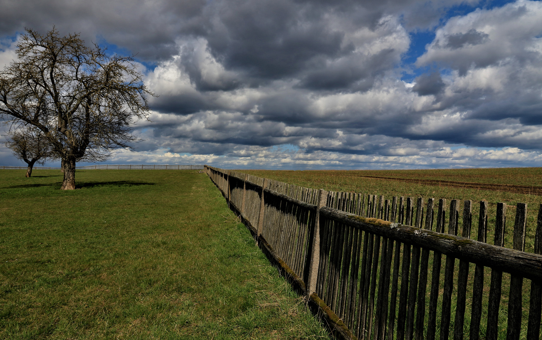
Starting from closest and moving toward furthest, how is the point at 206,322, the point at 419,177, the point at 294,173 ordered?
the point at 206,322 < the point at 419,177 < the point at 294,173

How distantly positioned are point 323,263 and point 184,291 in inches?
91.0

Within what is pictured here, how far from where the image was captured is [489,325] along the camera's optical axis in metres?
1.78

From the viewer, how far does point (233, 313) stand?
393cm

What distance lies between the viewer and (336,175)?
148ft

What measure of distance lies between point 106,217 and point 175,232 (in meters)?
4.03

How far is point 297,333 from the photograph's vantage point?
11.3 feet

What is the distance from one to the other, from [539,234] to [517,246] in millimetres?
155

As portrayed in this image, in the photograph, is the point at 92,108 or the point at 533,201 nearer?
the point at 533,201

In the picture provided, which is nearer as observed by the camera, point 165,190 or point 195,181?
point 165,190

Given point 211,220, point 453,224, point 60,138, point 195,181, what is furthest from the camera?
point 195,181

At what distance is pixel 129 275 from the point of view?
5307mm

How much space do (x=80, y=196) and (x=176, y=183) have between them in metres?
11.5

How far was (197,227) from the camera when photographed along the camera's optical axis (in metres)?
9.10

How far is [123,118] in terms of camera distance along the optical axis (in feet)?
75.9

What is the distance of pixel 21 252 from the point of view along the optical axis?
6.76 meters

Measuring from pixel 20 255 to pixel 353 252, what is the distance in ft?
23.9

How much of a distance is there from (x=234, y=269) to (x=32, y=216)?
1002cm

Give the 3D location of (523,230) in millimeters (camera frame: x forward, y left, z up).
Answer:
(1753, -1488, -358)

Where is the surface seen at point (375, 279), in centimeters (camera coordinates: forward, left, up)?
(290, -102, -107)

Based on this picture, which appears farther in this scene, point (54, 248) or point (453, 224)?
point (54, 248)

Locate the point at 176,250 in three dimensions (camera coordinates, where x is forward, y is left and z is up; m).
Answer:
(6.84, 2.17, -1.86)

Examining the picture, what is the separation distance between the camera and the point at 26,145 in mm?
25054
